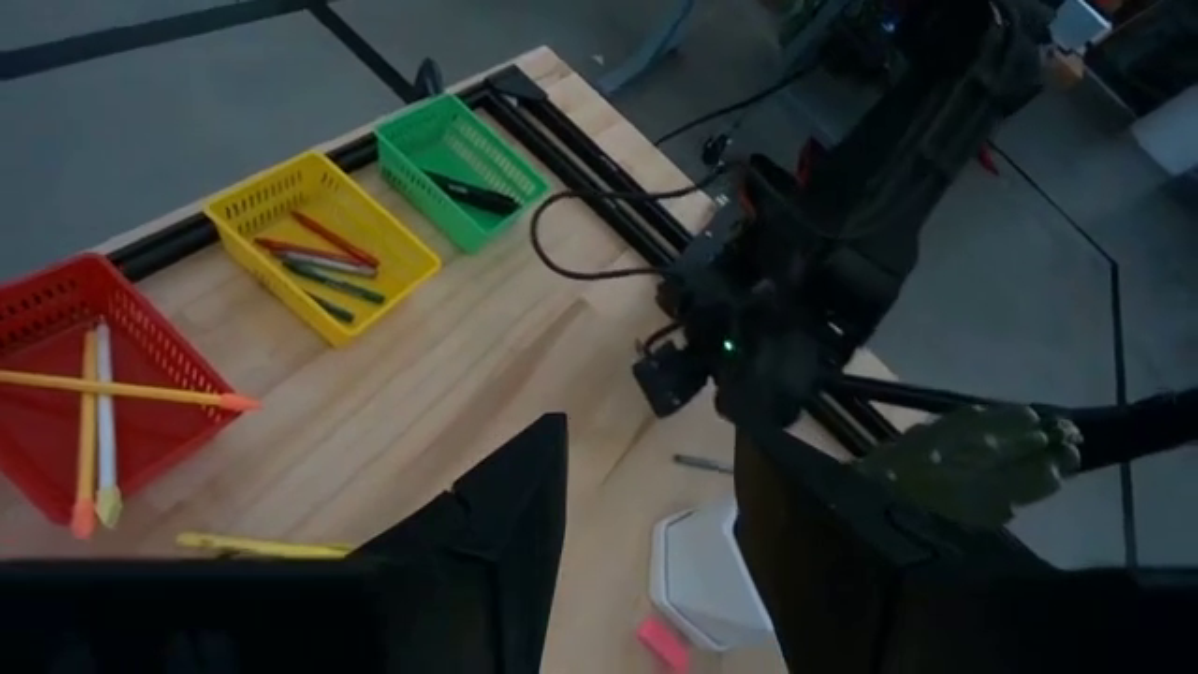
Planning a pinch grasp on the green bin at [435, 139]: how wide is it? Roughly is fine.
153 mm

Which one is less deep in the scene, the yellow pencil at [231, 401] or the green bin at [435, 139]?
The yellow pencil

